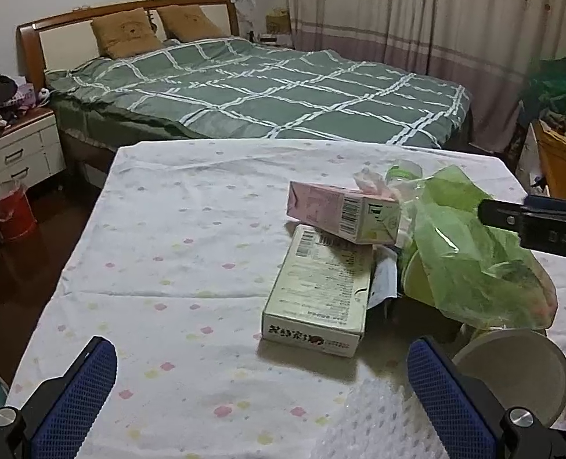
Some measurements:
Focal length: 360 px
What depth does the camera see the crumpled green plastic bag at (468, 256) at (centimetres)?
19.3 cm.
Assess if the red bin at (11, 210) is at a larger distance from the camera than the pale green carton at (317, 297).
Yep.
How far off is the green checked cover at (261, 94) from whoever took this picture (centimetres)?
146.8 cm.
